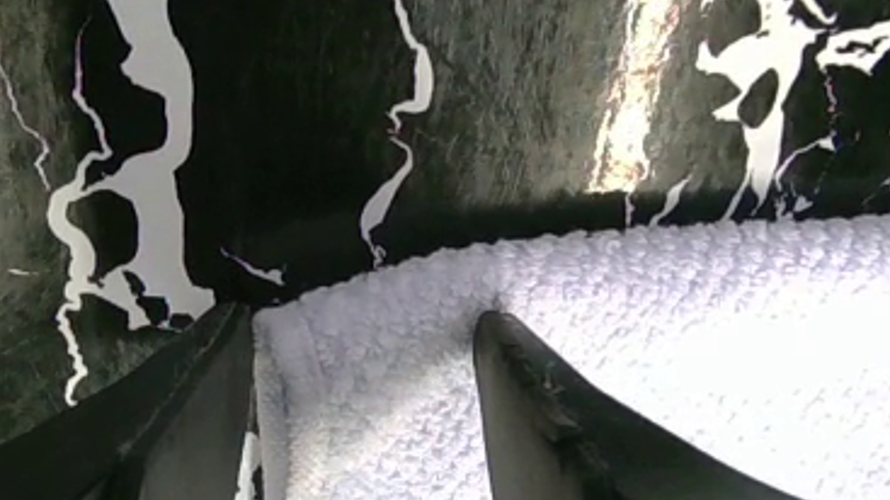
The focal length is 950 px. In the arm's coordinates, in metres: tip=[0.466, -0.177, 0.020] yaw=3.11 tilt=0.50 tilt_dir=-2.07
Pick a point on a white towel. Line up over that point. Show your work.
White towel: pixel (888, 362)
Where the gripper would land: (360, 330)
Offset right in the picture ≈ 0.101 m
Offset up in the picture ≈ -0.018 m
Picture right, in the arm's axes = (cos(yaw), sin(yaw)) = (cos(3.11), sin(3.11)) = (-1.000, 0.032)
Picture up, in the arm's axes = (-sin(yaw), cos(yaw)) = (-0.032, -1.000)
Move = offset right × picture right + offset up × picture up = 0.101 × (-1.000, 0.032) + (-0.018) × (-0.032, -1.000) = (-0.100, 0.021) m
Goal = tip + move = (0.466, -0.177) + (-0.100, 0.021) = (0.366, -0.156) m
Distance to move = √((-0.100)² + 0.021²) = 0.102 m
Lined up before moving (within 0.02 m)? 0.102 ≥ 0.02, so no
